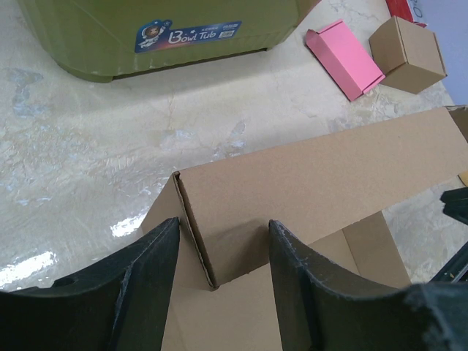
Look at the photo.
(1) Next: overall length of the pink block. I need it in millimeters.
Solution: about 128 mm
(2) So how far is the green tub at pixel [101, 40] from the box at pixel [405, 49]? I need it in millimeters.
Solution: about 487 mm
(3) For this image, determine the depth of the pink block. I need it in millimeters.
Solution: about 470 mm
